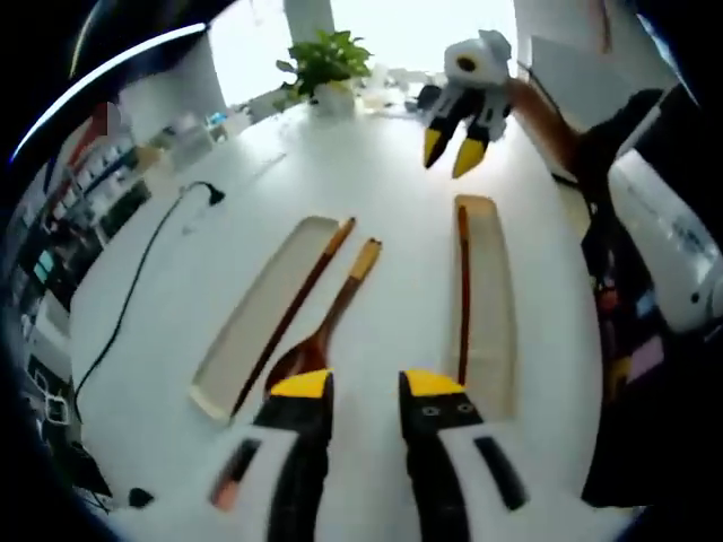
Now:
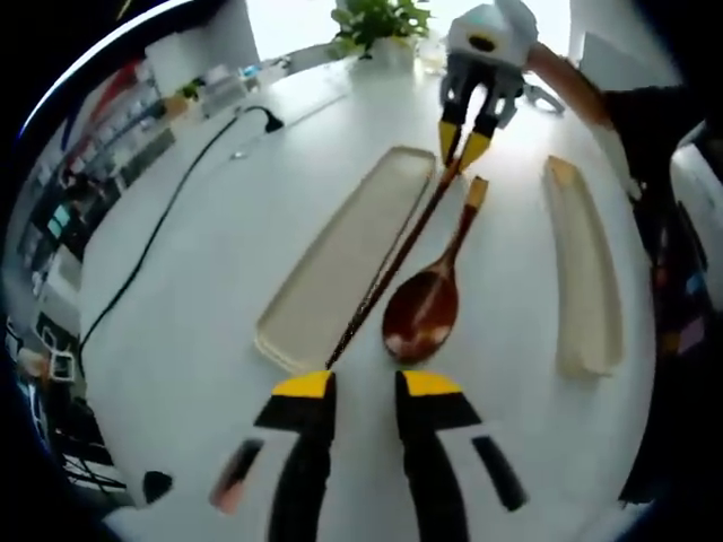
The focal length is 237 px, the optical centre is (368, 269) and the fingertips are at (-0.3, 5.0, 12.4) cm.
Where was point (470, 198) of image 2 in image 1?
[356, 267]
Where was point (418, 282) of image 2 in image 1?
[289, 356]
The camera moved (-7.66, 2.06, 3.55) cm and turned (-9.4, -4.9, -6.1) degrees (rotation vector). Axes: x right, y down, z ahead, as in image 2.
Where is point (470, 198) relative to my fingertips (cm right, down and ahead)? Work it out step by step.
In image 1: (356, 267)
Lens distortion: too large to triangulate
Depth by eye: about 18.4 cm
Right of the camera: about 8.8 cm
Down from the camera: about -6.1 cm
Offset = (right, down, depth) - fingertips = (8.8, -6.1, 18.4) - (-0.3, 5.0, 12.4) = (9.1, -11.1, 6.0) cm
Between the fingers? no
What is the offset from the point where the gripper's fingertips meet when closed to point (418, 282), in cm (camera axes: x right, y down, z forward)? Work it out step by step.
In image 1: (289, 356)
Lens distortion: small
Without the rotation = (289, 356) rotated by (9.4, 4.9, 6.1) degrees = (308, 305)
Disparity in x = 308 - 418 = -110 px
Pixels from centre = 308 - 368 = -60 px
Depth = (focal length * move right - pixels from centre * move ahead) / disparity = (237 * (-7.66) - (-60) * 3.55) / (-110) = (-1815.42 - (-213)) / (-110) = -1602.42 / (-110) = 14.6 cm
Right of the camera = (x - centre x) * depth / focal length = (418 - 368) * 14.6 / 237 = 3.1 cm
Down from the camera = (y - centre y) * depth / focal length = (282 - 269) * 14.6 / 237 = 0.8 cm
Offset = (right, down, depth) - fingertips = (3.1, 0.8, 14.6) - (-0.3, 5.0, 12.4) = (3.4, -4.2, 2.2) cm
Between the fingers? no
